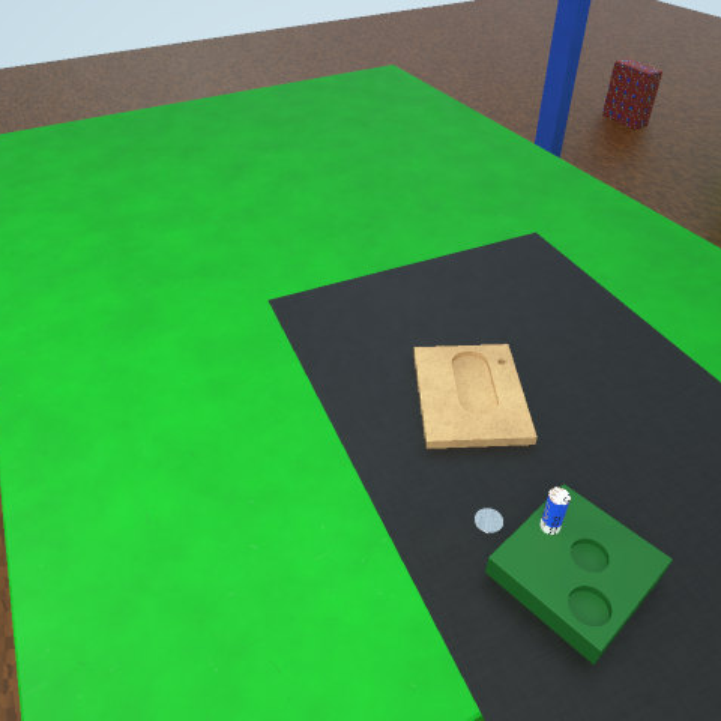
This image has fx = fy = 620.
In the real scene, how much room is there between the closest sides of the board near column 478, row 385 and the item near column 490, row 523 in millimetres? About 63 millimetres.
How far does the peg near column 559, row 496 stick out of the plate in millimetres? About 36 millimetres.
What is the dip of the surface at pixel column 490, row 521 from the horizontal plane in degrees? About 0 degrees.
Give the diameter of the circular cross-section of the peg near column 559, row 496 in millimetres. About 14 millimetres.
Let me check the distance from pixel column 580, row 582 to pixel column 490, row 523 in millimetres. About 79 millimetres.
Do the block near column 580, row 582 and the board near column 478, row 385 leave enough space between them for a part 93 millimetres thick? No.
